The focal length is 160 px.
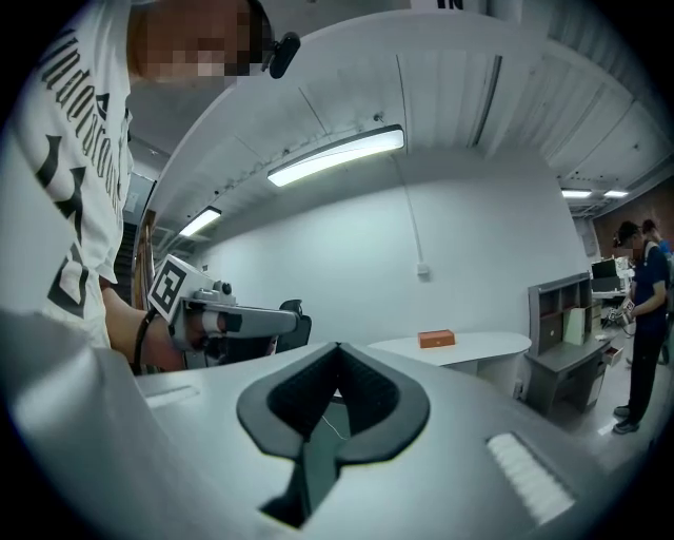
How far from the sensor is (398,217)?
1427 millimetres

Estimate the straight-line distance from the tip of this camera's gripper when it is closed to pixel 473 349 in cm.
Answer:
116.5

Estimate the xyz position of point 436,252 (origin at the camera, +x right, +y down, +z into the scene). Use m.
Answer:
(0.853, -0.117, 1.265)

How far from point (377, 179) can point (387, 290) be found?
1.16 meters

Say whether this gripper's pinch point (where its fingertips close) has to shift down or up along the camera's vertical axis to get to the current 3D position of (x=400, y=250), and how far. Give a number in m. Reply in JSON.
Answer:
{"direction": "up", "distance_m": 0.194}

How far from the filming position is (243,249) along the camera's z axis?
7.309 feet

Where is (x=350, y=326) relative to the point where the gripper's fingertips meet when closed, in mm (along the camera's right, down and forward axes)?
(112, 530, 1365)

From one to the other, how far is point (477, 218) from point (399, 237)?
0.77 metres

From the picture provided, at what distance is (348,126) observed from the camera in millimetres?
1139

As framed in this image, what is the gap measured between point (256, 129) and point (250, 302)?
2048 mm

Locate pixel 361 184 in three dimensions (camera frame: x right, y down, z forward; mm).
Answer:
(246, -897, 1618)

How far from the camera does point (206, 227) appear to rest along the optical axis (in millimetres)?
2634

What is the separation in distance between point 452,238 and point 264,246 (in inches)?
85.61

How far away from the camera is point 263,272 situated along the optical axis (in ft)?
6.53

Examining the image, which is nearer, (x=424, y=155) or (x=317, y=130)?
(x=317, y=130)

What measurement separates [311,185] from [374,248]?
1173 millimetres

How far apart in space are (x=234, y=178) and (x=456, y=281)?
2.62m

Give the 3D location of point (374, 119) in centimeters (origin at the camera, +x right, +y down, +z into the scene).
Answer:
(30.2, -126.2, 106.7)

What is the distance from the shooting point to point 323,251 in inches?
66.19

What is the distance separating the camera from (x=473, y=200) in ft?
3.84

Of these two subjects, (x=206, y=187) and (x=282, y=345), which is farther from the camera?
(x=206, y=187)

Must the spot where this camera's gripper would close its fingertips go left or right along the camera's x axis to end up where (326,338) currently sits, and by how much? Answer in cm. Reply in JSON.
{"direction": "left", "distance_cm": 12.0}

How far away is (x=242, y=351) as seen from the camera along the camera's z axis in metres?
0.17

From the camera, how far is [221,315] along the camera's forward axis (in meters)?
0.15
